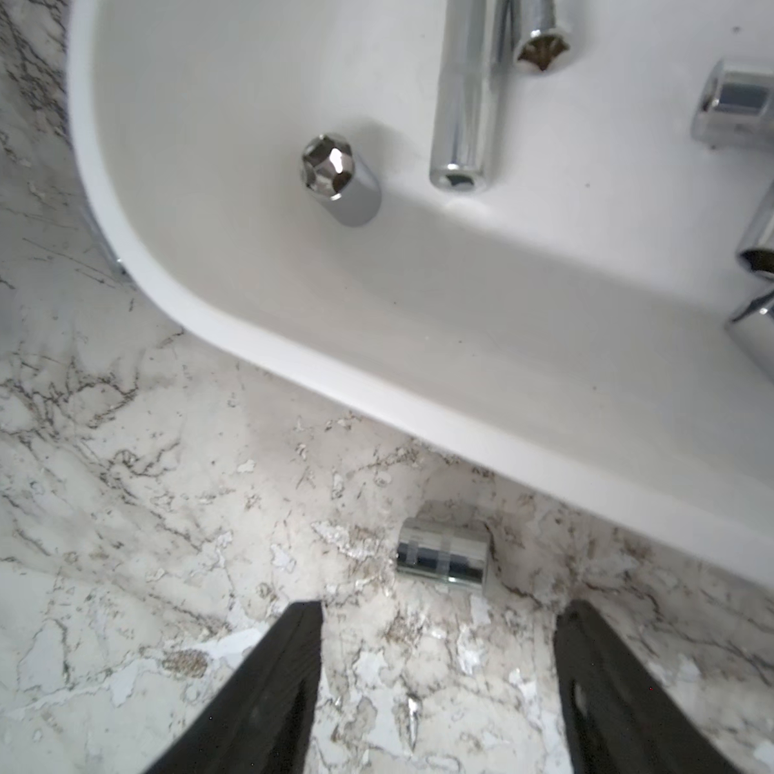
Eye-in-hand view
the short chrome socket len:
2.5 centimeters
the short chrome socket depth value:
11.6 centimeters
the desktop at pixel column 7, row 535 compared to the storage box, nearer:
the storage box
